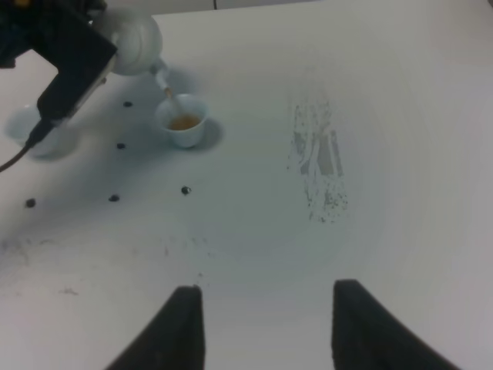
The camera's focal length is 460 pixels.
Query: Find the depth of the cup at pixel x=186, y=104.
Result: 497 millimetres.
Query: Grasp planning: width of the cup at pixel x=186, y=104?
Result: 56 millimetres.
